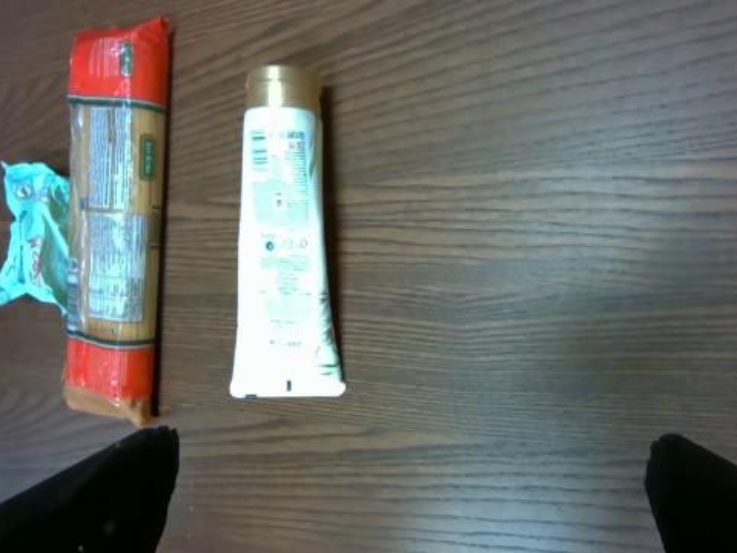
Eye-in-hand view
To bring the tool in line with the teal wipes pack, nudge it left.
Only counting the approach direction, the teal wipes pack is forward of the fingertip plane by 297 millimetres.
